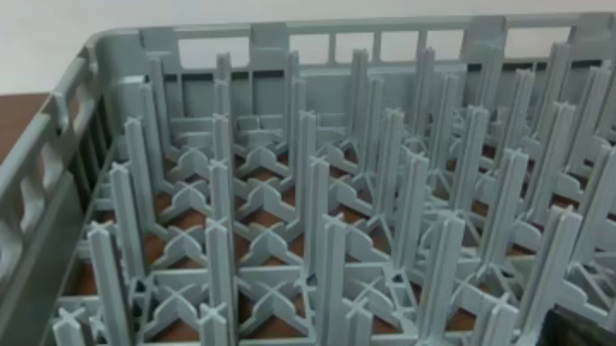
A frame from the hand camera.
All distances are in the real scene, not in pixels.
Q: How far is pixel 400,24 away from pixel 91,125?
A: 0.270 m
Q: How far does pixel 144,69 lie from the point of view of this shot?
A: 0.473 m
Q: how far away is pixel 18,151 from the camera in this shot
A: 0.279 m
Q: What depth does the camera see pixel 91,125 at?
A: 0.407 m
